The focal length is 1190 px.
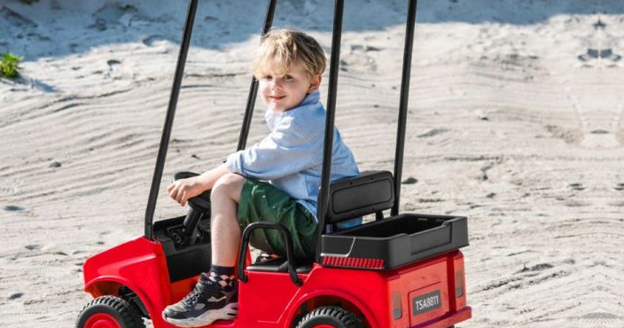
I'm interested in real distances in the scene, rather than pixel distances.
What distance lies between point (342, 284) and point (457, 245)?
0.59 m

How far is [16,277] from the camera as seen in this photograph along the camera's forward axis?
7010 mm

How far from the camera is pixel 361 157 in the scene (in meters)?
9.43

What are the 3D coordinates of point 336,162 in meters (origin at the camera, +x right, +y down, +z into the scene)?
(0.10, -0.01, 4.87)

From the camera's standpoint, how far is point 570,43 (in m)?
11.3

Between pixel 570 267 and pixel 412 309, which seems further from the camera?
pixel 570 267

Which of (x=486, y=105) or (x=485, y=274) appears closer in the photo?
(x=485, y=274)

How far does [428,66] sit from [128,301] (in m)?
6.28

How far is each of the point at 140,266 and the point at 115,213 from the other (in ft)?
11.1

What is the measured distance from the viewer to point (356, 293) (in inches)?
179

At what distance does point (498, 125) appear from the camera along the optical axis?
32.8 ft

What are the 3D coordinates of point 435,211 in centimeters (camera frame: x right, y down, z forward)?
(85, 33, 818)

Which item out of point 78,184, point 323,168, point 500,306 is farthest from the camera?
point 78,184

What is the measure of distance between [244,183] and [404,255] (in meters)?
0.72

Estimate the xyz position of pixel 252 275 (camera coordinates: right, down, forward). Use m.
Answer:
(-0.24, 0.45, 4.78)

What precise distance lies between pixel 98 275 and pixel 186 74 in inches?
220

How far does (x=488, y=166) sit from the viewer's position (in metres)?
9.12

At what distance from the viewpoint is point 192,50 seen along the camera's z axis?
1105cm

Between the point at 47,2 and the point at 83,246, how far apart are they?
457 cm

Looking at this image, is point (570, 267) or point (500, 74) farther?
point (500, 74)

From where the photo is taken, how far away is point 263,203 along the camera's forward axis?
15.5 feet

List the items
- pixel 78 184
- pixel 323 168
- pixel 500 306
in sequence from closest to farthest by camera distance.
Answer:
pixel 323 168 → pixel 500 306 → pixel 78 184

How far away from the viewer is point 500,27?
11.6 m
